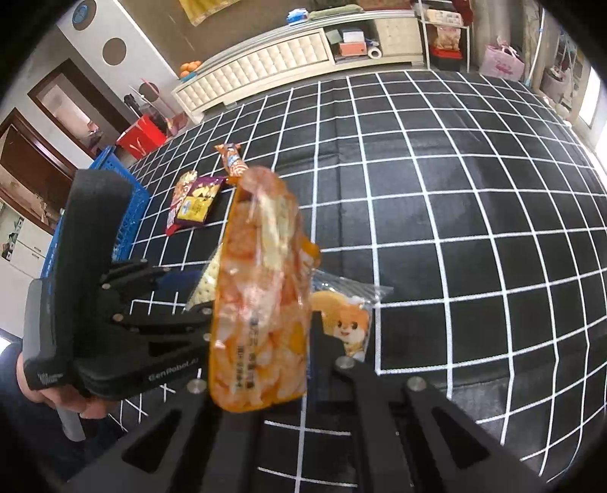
Input: The surface at <284, 160> vs the surface at <320, 421>: is the first one farther from the camera? True or false?
Output: True.
Input: How much distance separates the camera from the surface at <130, 293>, in inches? A rough figure will do.
Output: 5in.
Input: Let me know whether the surface at <414, 225> is farther from the camera than 10in. True or false?
Output: False.
Input: So how far away from us is the surface at <131, 332> in this picture, in inches? A rough figure will do.
Output: 4in.
Input: How far off is the surface at <496, 184> from whoever took this picture, in inches? A rough figure will do.
Output: 6in.
Input: What's the z-distance of the surface at <462, 119> from the camera, in inches? A rough figure will do.
Output: 8in.
